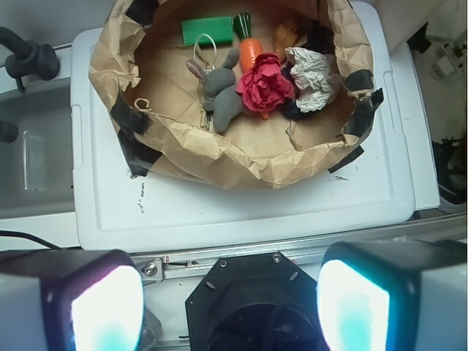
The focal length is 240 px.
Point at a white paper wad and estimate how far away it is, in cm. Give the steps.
Pixel: (312, 73)
Endpoints: (295, 81), (334, 73)
Apparent span = sqrt((334 - 295)**2 + (81 - 73)**2) = 40 px
Physical span ~ 4.3 cm
Distance from the camera = focal length * physical span / apparent span = 240 * 4.3 / 40 = 25.8 cm
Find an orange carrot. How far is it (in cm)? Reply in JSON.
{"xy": [250, 50], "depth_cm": 28.1}
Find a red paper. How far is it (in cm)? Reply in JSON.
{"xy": [265, 85], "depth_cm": 24.1}
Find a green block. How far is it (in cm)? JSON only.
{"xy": [207, 30], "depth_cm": 29.0}
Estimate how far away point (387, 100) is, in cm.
29.1
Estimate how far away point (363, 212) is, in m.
0.280
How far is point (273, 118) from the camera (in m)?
0.295
